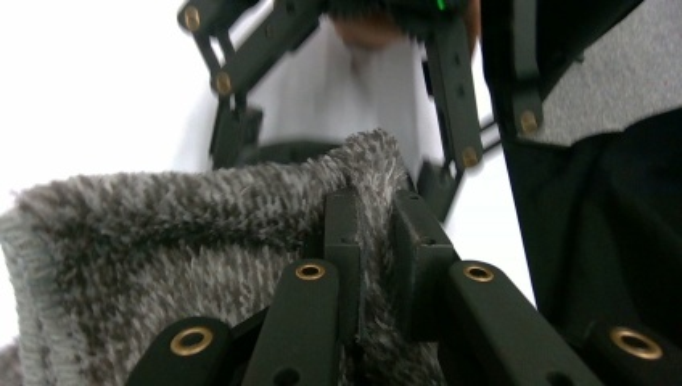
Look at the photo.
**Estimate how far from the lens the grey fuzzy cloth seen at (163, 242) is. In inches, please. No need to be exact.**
About 3in

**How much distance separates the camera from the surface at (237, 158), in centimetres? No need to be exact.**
About 13cm

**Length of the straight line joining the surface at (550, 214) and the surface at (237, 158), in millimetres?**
About 248mm

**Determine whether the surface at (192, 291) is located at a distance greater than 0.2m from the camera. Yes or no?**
No

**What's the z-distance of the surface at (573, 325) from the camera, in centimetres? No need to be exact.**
About 22cm

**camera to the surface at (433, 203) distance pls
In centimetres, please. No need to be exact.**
About 13cm

